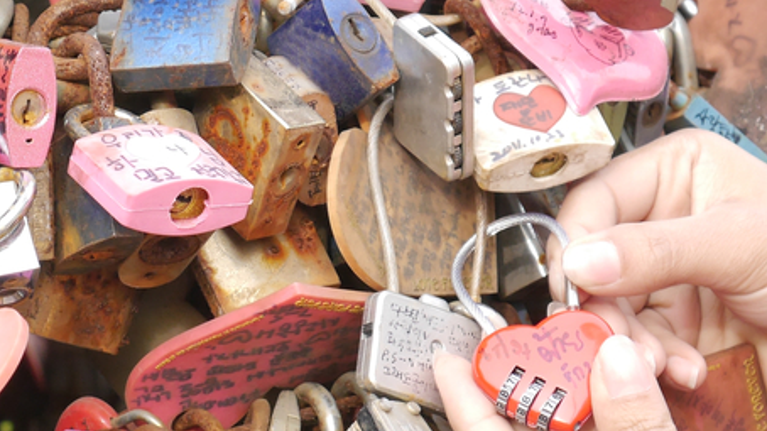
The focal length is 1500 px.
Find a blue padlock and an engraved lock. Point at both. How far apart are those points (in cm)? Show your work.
Blue padlock: pixel (338, 49), depth ≈ 49.8 cm
Engraved lock: pixel (536, 352), depth ≈ 46.5 cm
Offset in the image plane ≈ 11.6 cm
Depth offset = 49.8 − 46.5 = 3.3 cm
Total distance = √(offset in the image plane² + depth offset²) = √(11.6² + 3.3²) = 12.1 cm
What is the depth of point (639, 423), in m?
0.431
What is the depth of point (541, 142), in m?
0.492
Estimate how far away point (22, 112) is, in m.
0.468
